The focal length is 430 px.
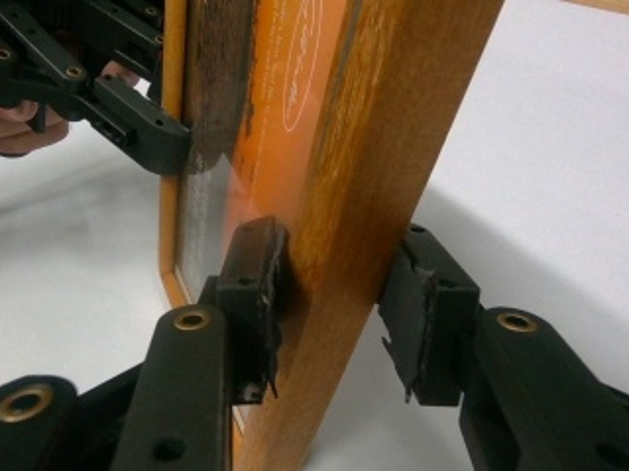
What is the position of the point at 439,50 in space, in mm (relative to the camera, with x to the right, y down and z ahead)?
(18, -27, 63)

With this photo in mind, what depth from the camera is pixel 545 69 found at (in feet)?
0.98

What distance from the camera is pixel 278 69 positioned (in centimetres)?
8.2

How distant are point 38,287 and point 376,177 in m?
0.25

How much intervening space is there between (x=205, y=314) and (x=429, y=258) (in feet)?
0.14

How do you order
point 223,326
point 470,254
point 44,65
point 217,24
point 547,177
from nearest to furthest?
point 223,326 < point 217,24 < point 44,65 < point 470,254 < point 547,177

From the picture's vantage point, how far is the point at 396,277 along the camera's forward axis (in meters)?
0.09

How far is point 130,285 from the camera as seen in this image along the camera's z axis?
9.19 inches

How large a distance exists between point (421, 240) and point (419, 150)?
2.4cm

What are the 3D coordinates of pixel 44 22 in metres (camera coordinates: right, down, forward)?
(-0.118, -0.094, 0.178)

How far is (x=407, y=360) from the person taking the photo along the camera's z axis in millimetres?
81

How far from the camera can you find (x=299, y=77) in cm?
7.6

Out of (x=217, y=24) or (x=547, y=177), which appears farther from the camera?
(x=547, y=177)

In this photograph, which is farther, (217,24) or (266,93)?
(217,24)

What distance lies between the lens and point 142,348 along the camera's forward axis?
20.4cm

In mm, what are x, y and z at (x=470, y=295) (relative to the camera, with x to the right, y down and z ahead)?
(26, 10, 73)

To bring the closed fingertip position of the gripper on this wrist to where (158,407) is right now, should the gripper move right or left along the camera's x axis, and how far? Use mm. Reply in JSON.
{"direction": "left", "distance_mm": 20}

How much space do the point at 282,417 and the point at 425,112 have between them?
2.95 inches

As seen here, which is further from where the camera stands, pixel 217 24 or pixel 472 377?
pixel 217 24

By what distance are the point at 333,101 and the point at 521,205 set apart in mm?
186

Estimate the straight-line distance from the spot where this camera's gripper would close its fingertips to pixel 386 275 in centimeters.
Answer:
2.7

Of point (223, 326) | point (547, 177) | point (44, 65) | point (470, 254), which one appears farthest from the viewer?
point (547, 177)

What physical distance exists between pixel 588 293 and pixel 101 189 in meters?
0.30

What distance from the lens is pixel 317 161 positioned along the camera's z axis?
72mm

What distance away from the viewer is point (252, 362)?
0.07m

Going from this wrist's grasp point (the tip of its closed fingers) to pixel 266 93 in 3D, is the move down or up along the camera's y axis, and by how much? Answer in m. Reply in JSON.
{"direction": "up", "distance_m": 0.036}

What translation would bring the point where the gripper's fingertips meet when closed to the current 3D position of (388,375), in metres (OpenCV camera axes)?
(0.028, 0.051, 0.063)
